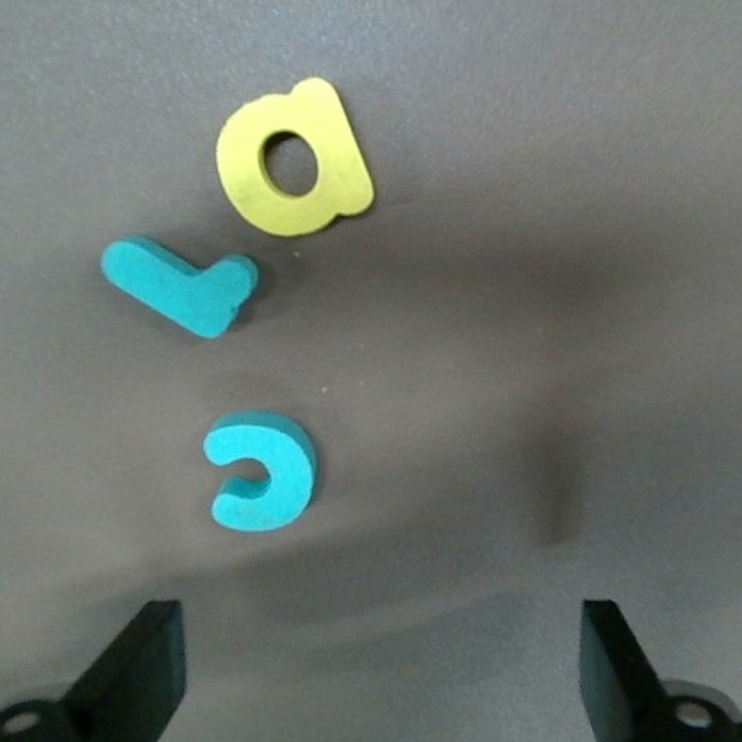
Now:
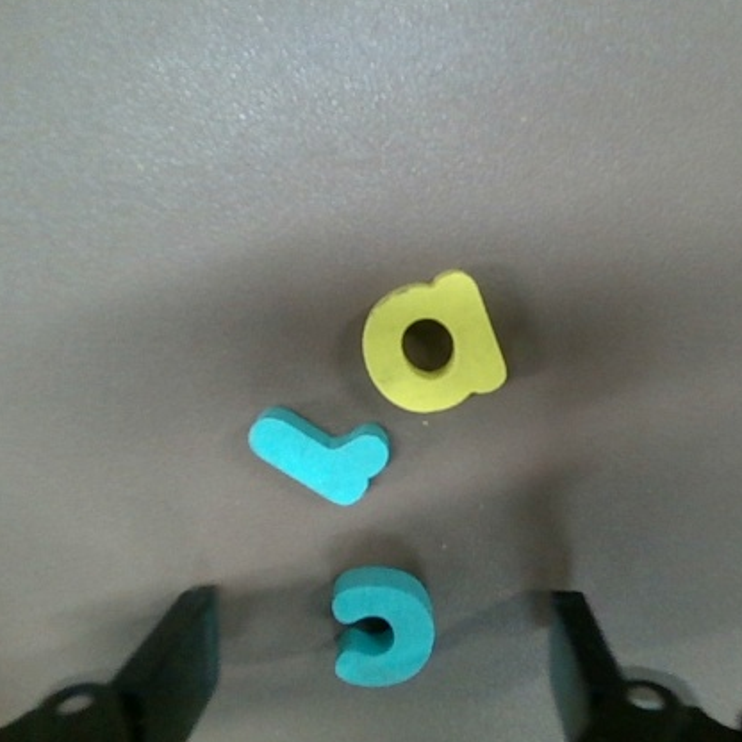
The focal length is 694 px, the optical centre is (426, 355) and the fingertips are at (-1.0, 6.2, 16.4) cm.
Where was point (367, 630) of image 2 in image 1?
[248, 477]
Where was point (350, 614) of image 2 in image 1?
[224, 455]
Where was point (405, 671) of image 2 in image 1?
[284, 514]
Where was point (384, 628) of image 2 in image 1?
[261, 473]
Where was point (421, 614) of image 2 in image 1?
[298, 456]
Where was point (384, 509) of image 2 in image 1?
[259, 348]
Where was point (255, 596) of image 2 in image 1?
[131, 444]
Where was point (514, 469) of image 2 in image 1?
[393, 305]
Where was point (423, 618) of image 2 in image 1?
[300, 460]
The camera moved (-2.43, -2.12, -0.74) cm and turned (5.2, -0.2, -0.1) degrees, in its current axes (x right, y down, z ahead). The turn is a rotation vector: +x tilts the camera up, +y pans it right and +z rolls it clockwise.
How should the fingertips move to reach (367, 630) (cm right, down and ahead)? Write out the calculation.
Match in image 1: (248, 477)
Lens distortion: small
With the camera's turn undone = (248, 477) rotated by (-5.2, 0.2, 0.1) degrees = (247, 543)
Parallax in x = 247 - 367 = -120 px
Pixels from centre = 247 - 426 = -179 px
Depth = (focal length * move right - pixels from centre * move ahead) / parallax = (694 * (-2.43) - (-179) * (-0.74)) / (-120) = (-1686.42 - 132.46) / (-120) = -1818.88 / (-120) = 15.2 cm
Right of the camera = (x - centre x) * depth / focal length = (367 - 426) * 15.2 / 694 = -1.3 cm
Down from the camera = (y - centre y) * depth / focal length = (630 - 355) * 15.2 / 694 = 6.0 cm
Offset = (right, down, depth) - fingertips = (-1.3, 6.0, 15.2) - (-1.0, 6.2, 16.4) = (-0.3, -0.2, -1.2) cm
Between the fingers? yes
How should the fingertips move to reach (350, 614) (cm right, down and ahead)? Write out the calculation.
Match in image 1: (224, 455)
Lens distortion: small
With the camera's turn undone = (224, 455) rotated by (-5.2, 0.2, 0.1) degrees = (223, 520)
Parallax in x = 223 - 350 = -127 px
Pixels from centre = 223 - 426 = -203 px
Depth = (focal length * move right - pixels from centre * move ahead) / parallax = (694 * (-2.43) - (-203) * (-0.74)) / (-127) = (-1686.42 - 150.22) / (-127) = -1836.64 / (-127) = 14.5 cm
Right of the camera = (x - centre x) * depth / focal length = (350 - 426) * 14.5 / 694 = -1.6 cm
Down from the camera = (y - centre y) * depth / focal length = (614 - 355) * 14.5 / 694 = 5.4 cm
Offset = (right, down, depth) - fingertips = (-1.6, 5.4, 14.5) - (-1.0, 6.2, 16.4) = (-0.6, -0.8, -1.9) cm
Between the fingers? yes
